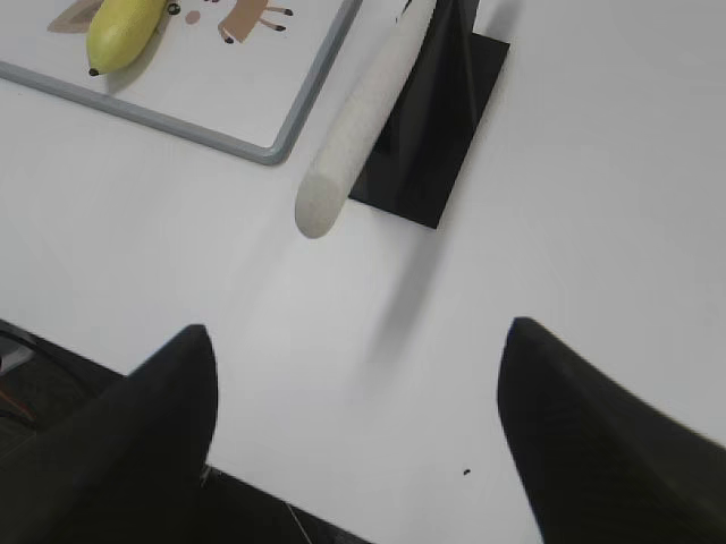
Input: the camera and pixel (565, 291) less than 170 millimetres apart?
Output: nope
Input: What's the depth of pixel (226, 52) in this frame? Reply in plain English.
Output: Close to 410 millimetres.
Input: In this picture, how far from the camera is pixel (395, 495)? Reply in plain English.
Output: About 312 millimetres.
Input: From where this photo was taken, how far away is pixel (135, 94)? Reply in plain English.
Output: About 401 millimetres.
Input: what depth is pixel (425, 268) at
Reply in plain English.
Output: I'd say 356 millimetres.
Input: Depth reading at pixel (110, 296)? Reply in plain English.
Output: It's about 356 millimetres away.
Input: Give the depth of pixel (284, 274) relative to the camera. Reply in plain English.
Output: Approximately 357 millimetres.
